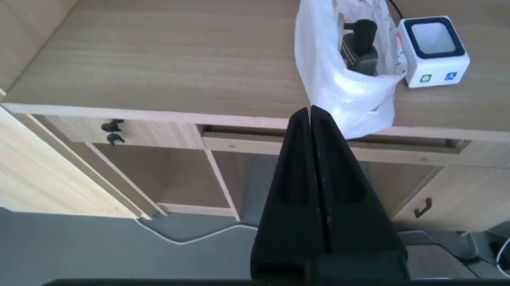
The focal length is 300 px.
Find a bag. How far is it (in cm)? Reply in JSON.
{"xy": [353, 94], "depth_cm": 37.0}
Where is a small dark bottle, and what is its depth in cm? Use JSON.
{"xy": [363, 34], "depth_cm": 41.7}
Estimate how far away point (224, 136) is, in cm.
55.4
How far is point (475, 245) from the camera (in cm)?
100.3
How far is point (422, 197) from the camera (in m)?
0.728
